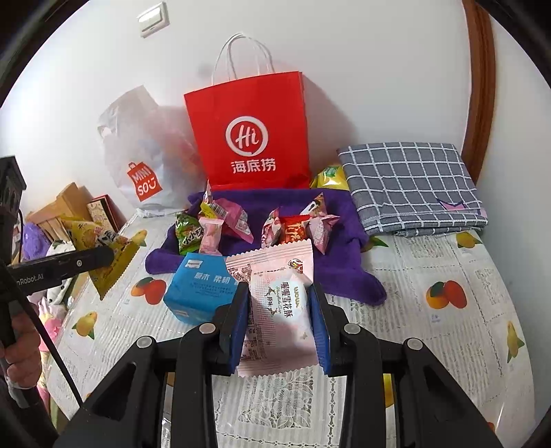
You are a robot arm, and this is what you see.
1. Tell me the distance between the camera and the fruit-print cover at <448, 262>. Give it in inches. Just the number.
11.0
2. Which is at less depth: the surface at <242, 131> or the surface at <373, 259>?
surface at <373, 259>
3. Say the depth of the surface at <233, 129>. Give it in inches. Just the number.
14.4
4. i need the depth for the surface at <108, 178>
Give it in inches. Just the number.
23.6
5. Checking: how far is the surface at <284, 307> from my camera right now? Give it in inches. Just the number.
4.1
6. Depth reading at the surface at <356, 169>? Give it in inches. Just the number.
16.1
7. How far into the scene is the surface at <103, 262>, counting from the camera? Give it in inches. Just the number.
5.5
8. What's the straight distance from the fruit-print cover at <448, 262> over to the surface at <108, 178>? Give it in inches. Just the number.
40.9
